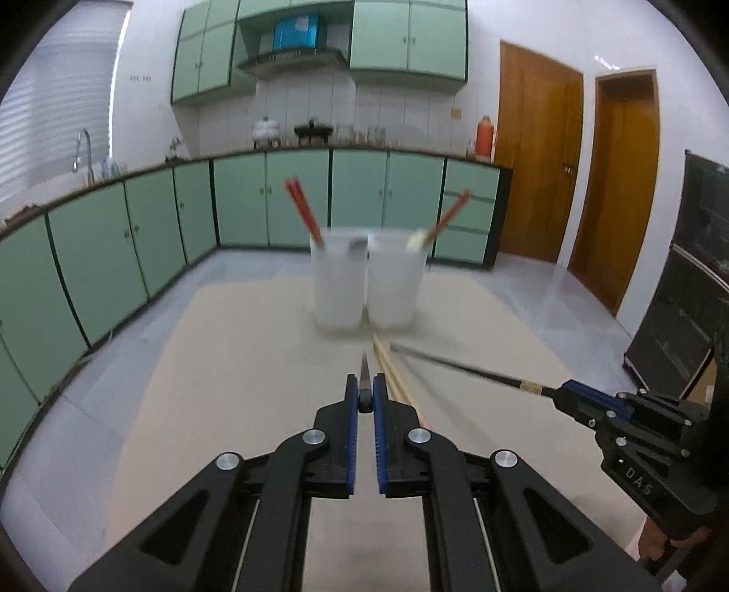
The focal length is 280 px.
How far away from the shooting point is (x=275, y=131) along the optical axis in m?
1.72

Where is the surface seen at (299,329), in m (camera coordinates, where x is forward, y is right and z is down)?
(0.381, -0.090, 0.027)

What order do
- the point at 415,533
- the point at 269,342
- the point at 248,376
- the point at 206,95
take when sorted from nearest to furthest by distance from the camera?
the point at 415,533 < the point at 248,376 < the point at 269,342 < the point at 206,95

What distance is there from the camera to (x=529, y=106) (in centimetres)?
156.1

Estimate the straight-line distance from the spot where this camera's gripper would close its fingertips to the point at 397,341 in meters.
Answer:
0.25

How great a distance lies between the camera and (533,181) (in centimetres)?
192.3

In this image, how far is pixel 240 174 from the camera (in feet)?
5.51

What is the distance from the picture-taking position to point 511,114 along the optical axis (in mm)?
1644

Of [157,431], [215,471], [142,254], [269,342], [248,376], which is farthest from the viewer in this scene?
[142,254]

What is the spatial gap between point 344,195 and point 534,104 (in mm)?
1851

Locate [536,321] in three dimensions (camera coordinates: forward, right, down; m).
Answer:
(1.369, 0.969, 0.065)

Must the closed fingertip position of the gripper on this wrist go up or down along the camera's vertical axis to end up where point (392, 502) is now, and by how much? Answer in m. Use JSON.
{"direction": "down", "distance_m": 0.122}

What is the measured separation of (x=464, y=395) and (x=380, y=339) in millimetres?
135

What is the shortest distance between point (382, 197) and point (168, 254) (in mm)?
1410

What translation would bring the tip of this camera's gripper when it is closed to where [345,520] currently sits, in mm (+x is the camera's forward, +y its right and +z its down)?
(42, -15, 129)

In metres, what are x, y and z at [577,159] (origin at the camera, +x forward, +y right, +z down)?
(1.707, 1.938, -1.372)

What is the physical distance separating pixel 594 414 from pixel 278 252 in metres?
2.07

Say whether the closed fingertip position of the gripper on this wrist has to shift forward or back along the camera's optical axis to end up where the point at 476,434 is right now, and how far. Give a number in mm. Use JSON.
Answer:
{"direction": "forward", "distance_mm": 117}

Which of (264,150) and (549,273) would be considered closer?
(264,150)

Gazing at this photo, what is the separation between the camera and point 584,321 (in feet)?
4.61

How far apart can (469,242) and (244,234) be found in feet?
5.37

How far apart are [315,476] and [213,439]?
0.717ft

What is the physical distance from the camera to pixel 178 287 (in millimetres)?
1486

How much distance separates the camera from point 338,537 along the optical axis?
0.16m

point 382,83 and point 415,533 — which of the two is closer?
point 415,533

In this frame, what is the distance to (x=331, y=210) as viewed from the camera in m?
1.79
